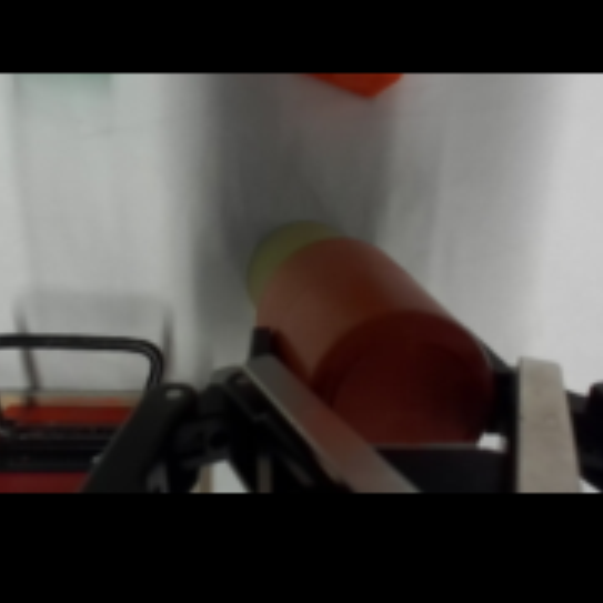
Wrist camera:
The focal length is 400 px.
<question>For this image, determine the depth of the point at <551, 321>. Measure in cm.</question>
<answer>30.4</answer>
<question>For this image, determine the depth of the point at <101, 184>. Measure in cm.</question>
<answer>24.3</answer>
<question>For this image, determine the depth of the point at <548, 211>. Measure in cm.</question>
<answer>28.1</answer>
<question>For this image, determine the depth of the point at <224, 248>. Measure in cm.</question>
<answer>26.2</answer>
